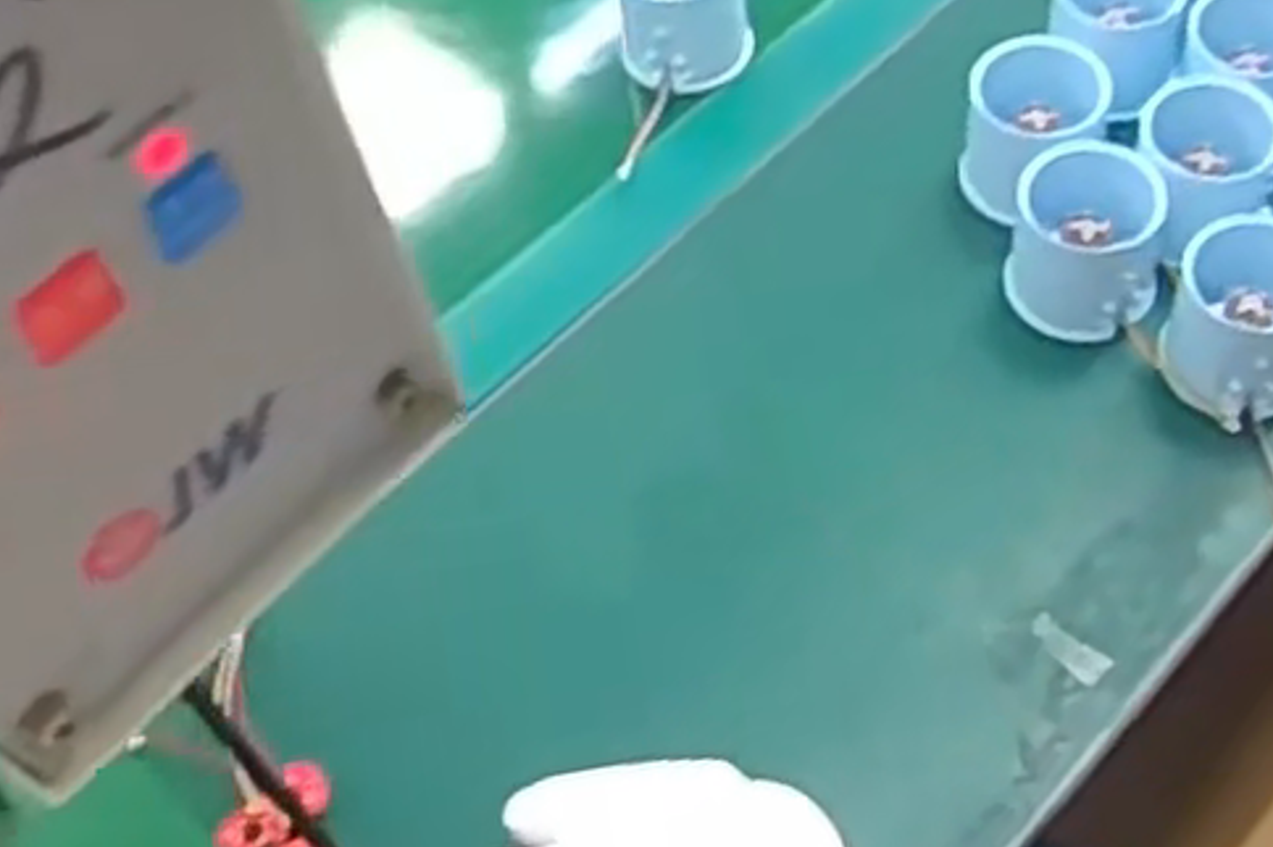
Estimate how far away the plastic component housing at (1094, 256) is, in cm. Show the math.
Edge pixels: (1088, 141), (1088, 348)
Actual span ~ 7.5 cm
Span in pixels = 348 - 141 = 207 px
Focal length ~ 1780 px
Distance from the camera = focal length * actual span / span in pixels = 1780 * 7.5 / 207 = 64.5 cm
